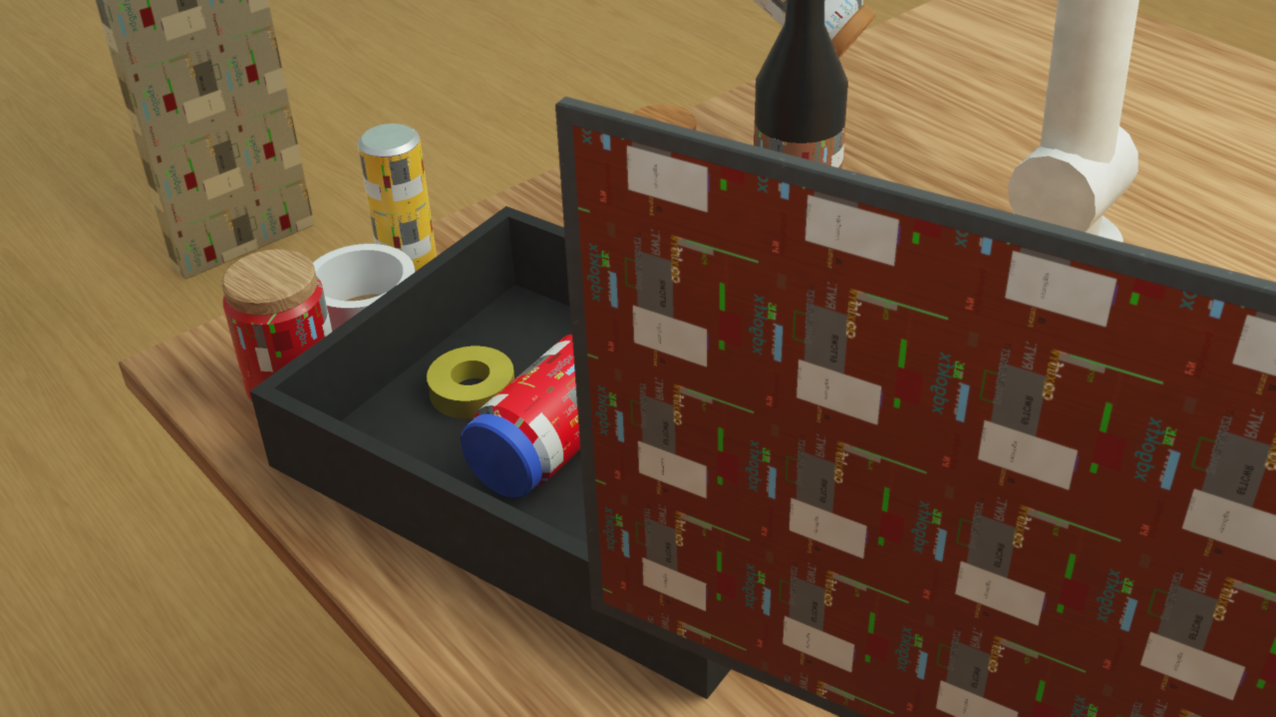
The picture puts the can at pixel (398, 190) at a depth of 1205 mm.
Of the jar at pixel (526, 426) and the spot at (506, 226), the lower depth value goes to the jar at pixel (526, 426).
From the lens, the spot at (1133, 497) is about 571 mm away.
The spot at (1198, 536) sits 566 mm from the camera.
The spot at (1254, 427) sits 524 mm from the camera.
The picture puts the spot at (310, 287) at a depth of 1075 mm.
